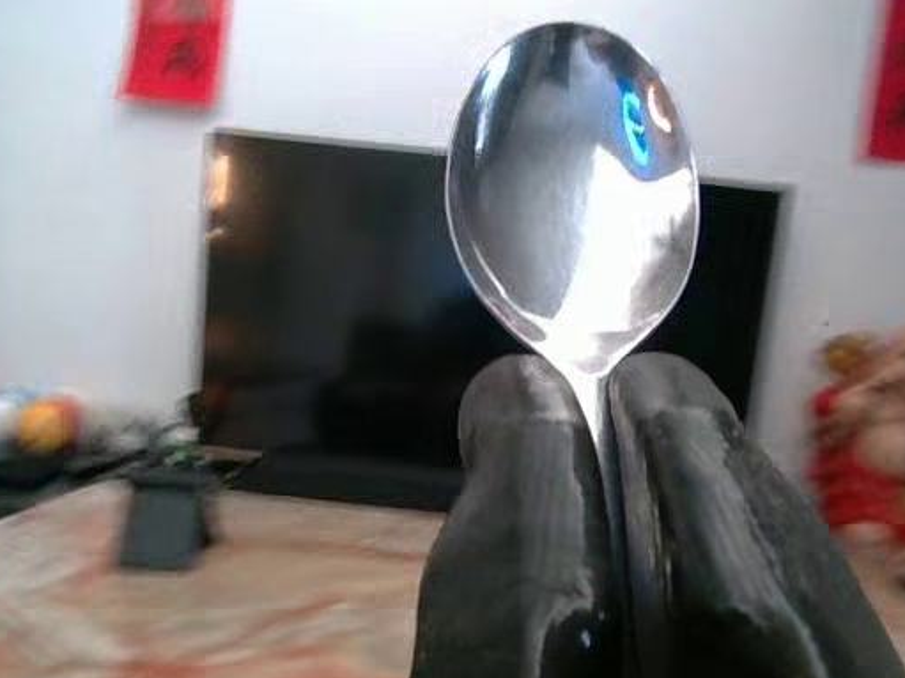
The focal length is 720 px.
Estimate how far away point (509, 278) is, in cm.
10.8
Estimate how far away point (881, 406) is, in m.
1.026
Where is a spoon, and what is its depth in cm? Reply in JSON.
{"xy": [576, 200], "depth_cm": 11.0}
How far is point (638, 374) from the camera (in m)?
0.087
